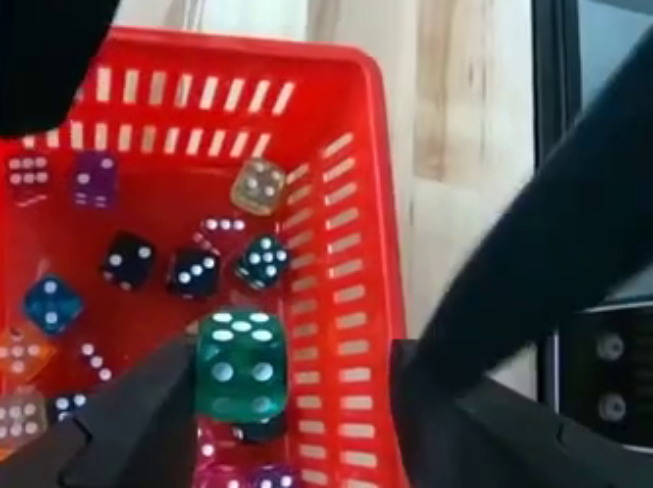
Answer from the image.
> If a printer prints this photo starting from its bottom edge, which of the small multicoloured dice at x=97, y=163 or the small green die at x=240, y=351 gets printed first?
the small green die
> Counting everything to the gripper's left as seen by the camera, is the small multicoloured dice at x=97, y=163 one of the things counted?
yes
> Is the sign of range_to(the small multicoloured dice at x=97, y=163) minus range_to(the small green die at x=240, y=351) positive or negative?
positive
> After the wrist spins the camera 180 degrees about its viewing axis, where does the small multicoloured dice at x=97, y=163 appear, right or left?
right
